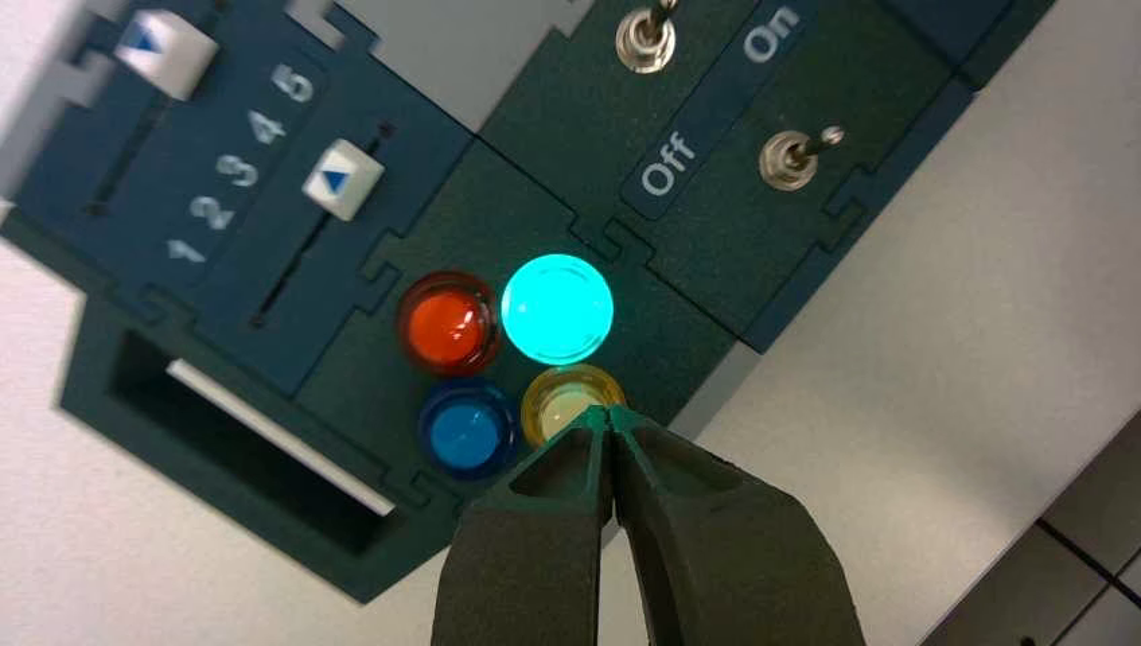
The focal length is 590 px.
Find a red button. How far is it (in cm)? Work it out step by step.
Location: (448, 327)
Edges: (448, 271), (448, 376)
Apparent size = 376 − 271 = 105 px
True size ≈ 3.1 cm
Depth = focal length × true size / apparent size = 590 × 3.1 / 105 = 17.4 cm
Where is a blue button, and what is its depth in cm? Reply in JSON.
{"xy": [468, 428], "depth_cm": 17.7}
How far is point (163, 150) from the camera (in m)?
0.169
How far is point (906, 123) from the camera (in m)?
0.171
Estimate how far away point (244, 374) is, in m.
0.180
